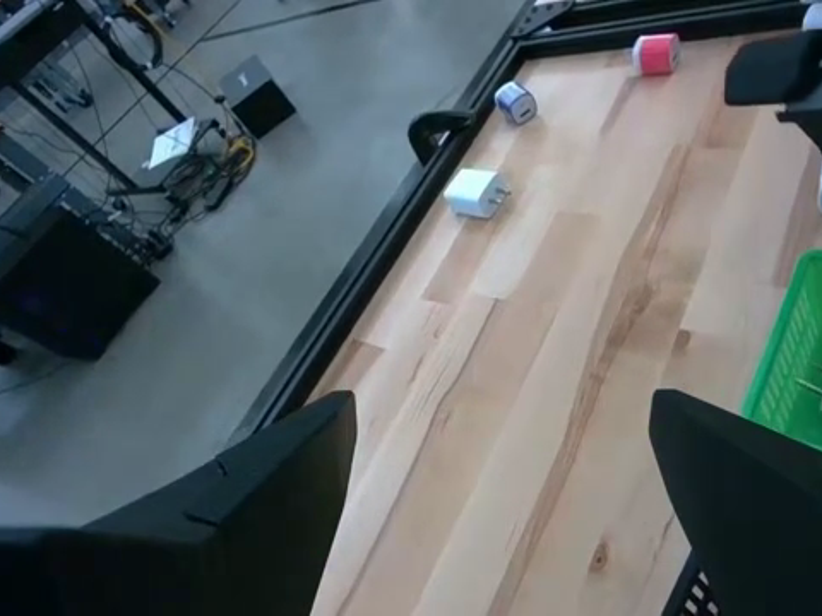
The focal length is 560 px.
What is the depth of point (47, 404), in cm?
245.4
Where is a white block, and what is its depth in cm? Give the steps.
Location: (475, 194)
Edge pixels: (459, 215), (492, 171)
Size in the image = √((492 − 459)² + (215 − 171)²) = 55 px
Actual size ≈ 5.0 cm
Distance = focal length × actual size ÷ size in the image = 560 × 5.0 ÷ 55 = 50.9 cm
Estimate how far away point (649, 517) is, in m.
0.308
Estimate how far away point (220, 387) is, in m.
2.004
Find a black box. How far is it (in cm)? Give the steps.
Location: (257, 101)
Edge pixels: (235, 112), (274, 84)
Size in the image = √((274 − 235)² + (112 − 84)²) = 48 px
Actual size ≈ 26.4 cm
Distance = focal length × actual size ÷ size in the image = 560 × 26.4 ÷ 48 = 308.0 cm
